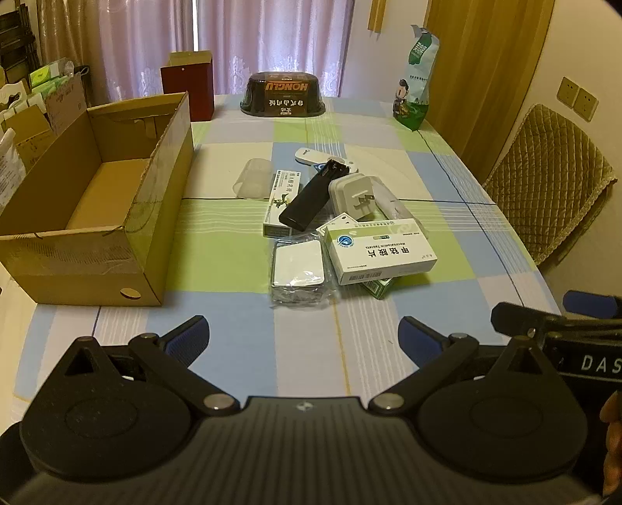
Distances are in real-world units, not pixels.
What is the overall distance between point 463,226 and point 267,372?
395 mm

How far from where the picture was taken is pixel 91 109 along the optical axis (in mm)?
383

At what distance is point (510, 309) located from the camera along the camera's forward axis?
13.4 centimetres

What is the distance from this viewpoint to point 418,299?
0.343 metres

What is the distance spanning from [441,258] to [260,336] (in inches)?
10.94

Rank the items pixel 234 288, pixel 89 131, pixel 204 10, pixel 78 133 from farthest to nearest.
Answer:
pixel 204 10 → pixel 89 131 → pixel 78 133 → pixel 234 288

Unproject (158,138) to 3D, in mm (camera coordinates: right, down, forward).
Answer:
(-273, -204, 465)

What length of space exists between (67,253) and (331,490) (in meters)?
0.295

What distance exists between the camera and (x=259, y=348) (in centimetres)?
28.6

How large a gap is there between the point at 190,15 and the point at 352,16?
841 millimetres

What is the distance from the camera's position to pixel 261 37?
1.247 meters

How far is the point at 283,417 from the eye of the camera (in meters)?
0.055

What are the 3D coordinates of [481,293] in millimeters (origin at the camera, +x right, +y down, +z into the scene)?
(254, 65, 355)

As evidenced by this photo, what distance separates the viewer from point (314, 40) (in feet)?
4.153

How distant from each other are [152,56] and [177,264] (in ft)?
5.008

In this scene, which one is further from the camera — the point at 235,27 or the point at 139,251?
the point at 235,27

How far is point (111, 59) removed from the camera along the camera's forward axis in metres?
1.102

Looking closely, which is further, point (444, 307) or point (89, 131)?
point (89, 131)

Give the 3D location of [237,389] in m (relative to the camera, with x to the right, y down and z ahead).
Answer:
(-0.065, 0.139, 0.254)

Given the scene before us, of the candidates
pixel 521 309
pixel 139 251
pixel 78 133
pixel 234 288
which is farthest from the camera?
pixel 78 133

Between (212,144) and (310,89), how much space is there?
0.271m

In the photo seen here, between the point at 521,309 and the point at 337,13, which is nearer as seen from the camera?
the point at 521,309

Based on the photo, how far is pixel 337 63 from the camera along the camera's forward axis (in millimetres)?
1364
